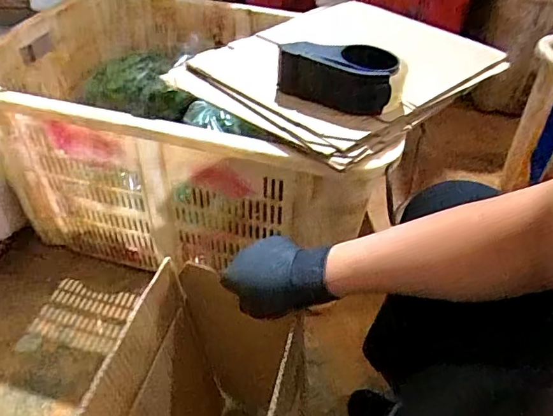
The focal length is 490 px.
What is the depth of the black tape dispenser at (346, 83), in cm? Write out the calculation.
Endpoints: (278, 64), (400, 72)
True size ≈ 15.9 cm
Size in the image = √((400 - 278)² + (72 - 64)²) = 122 px
Distance from the camera = focal length × true size / size in the image = 490 × 15.9 / 122 = 63.9 cm
